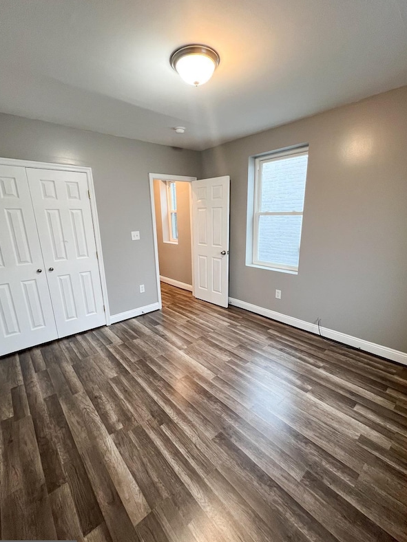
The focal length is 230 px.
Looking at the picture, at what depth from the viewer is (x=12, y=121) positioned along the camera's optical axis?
2.36 meters

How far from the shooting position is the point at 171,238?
5191 millimetres

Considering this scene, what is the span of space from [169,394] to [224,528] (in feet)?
3.24

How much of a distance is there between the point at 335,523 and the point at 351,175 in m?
2.73

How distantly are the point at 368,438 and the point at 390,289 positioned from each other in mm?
1418

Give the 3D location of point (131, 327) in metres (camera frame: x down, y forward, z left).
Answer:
(0.82, 3.20, 1.03)

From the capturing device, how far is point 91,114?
241 cm

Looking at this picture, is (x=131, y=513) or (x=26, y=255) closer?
(x=131, y=513)

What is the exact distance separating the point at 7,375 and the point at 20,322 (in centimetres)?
60

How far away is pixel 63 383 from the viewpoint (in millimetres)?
2110

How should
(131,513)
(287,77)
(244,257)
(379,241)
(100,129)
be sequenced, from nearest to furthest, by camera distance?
(131,513) < (287,77) < (379,241) < (100,129) < (244,257)

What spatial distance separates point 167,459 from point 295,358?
1614 mm

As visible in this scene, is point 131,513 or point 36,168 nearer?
point 131,513

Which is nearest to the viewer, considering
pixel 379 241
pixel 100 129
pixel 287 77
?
pixel 287 77

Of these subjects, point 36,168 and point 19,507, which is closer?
point 19,507

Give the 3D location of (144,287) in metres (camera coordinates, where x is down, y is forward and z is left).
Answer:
(0.28, 3.61, 0.93)

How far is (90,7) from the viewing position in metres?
1.23

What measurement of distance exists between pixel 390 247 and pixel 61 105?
3.43 metres

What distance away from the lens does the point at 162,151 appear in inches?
138

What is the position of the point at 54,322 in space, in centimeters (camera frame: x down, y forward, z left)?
(66, 283, 187)

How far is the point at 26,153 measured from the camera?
2.47 m

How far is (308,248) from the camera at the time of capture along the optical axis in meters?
2.84

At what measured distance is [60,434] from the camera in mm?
1591
